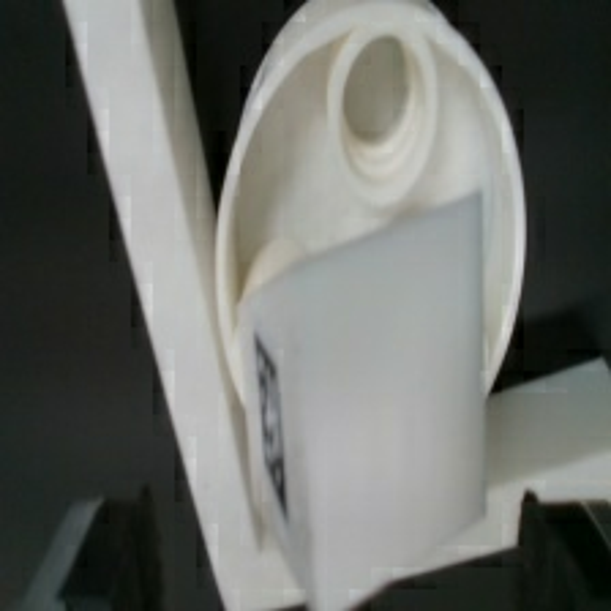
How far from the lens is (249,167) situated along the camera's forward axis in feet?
0.48

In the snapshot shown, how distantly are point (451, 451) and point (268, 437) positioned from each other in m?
0.04

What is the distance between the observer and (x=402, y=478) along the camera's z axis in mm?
77

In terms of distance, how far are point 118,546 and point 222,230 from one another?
7.5 centimetres

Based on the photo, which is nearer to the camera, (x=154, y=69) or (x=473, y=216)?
(x=473, y=216)

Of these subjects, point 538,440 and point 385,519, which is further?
point 538,440

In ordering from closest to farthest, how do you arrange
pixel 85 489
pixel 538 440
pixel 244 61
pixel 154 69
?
pixel 154 69 → pixel 244 61 → pixel 538 440 → pixel 85 489

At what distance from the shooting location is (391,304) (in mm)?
73

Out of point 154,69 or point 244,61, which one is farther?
point 244,61

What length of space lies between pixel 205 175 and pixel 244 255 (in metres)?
0.02

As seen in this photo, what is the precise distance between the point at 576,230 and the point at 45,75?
0.656 feet

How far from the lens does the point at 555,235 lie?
170 mm

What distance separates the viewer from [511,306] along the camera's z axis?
145 mm

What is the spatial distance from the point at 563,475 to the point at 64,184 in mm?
198

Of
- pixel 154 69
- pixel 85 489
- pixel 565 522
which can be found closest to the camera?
pixel 565 522

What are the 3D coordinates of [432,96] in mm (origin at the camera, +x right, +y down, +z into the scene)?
(37, -34, 130)

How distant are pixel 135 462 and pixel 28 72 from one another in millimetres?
101

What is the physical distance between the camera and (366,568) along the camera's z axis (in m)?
0.07

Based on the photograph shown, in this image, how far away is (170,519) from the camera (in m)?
0.21

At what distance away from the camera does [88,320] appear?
178 millimetres

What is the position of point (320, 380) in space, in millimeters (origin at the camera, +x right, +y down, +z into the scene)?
(2, 7, 71)

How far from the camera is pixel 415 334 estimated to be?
75mm

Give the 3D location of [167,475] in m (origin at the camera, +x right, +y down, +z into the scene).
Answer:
(-0.067, 0.046, 0.202)
